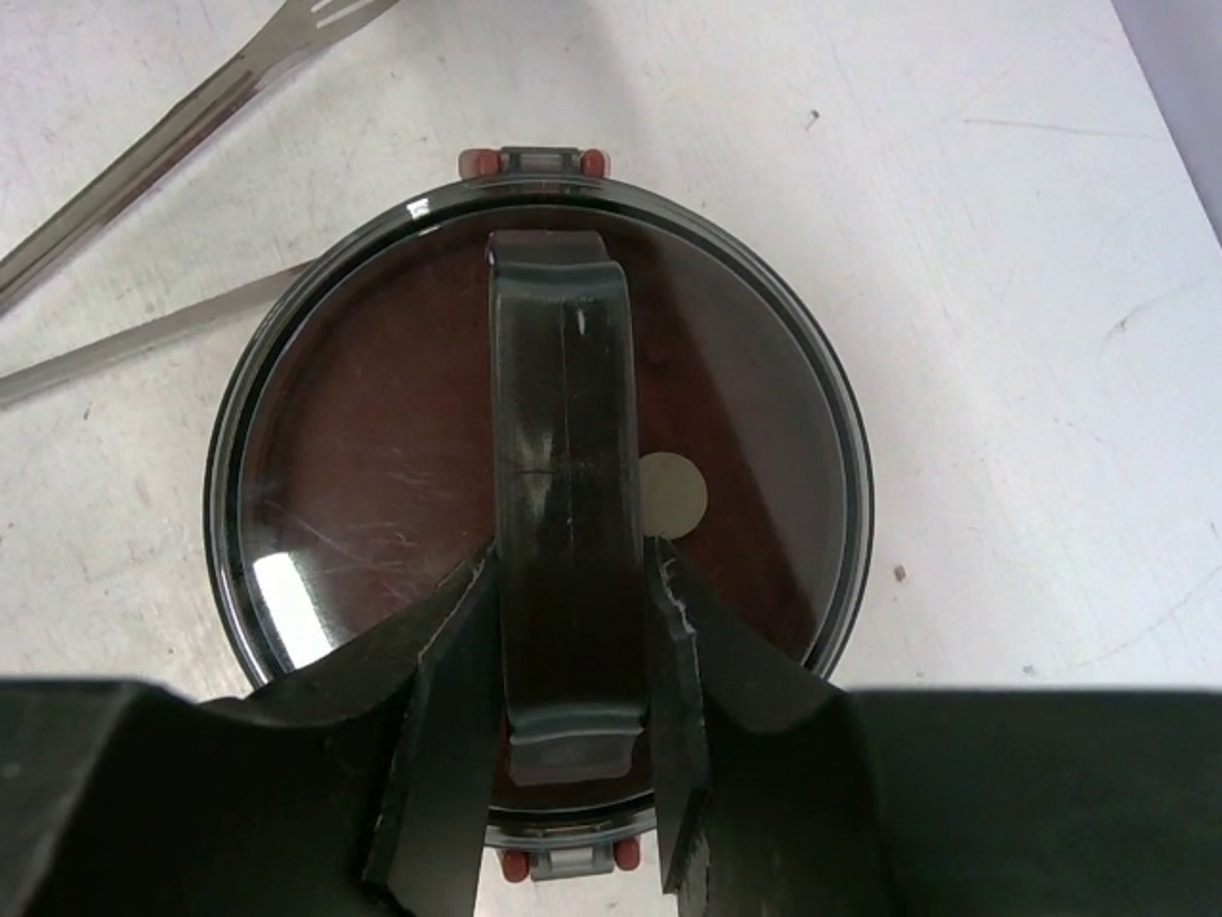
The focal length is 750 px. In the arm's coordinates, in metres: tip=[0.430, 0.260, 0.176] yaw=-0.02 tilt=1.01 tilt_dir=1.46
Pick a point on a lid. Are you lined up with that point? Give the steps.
Lid: at (350, 467)
Where the gripper would land if lowered straight down: (579, 552)
Error right in the image: about -0.046 m
Error up in the image: about 0.017 m
Image right, in the arm's axes = (cos(yaw), sin(yaw)) = (cos(-0.02), sin(-0.02)) = (1.000, -0.020)
Image up, in the arm's axes = (-sin(yaw), cos(yaw)) = (0.020, 1.000)
Move = error right * image right + error up * image up = -0.046 * (1.000, -0.020) + 0.017 * (0.020, 1.000) = (-0.046, 0.018) m
Goal = tip + move = (0.430, 0.260) + (-0.046, 0.018) = (0.384, 0.278) m
Length of the move = sqrt((-0.046)^2 + 0.018^2) = 0.049 m
Lined up (within 0.02 m)? 0.049 >= 0.02, so no
